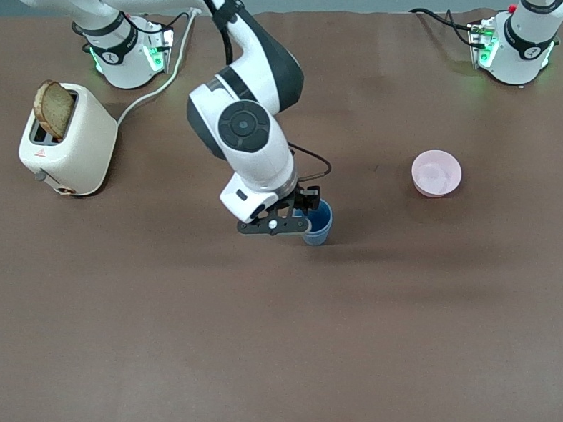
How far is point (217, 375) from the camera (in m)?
1.032
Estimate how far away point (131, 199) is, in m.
1.185
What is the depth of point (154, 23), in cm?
134.1
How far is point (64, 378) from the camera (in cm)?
103.3
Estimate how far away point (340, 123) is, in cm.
124.1
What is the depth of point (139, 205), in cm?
117.8
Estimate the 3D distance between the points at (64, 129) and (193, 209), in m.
0.333
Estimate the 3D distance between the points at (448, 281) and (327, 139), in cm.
47.5
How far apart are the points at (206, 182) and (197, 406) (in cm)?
53.5
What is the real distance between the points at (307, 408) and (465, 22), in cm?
111.3
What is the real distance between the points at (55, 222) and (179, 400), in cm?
54.3
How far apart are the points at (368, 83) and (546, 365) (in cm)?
82.5
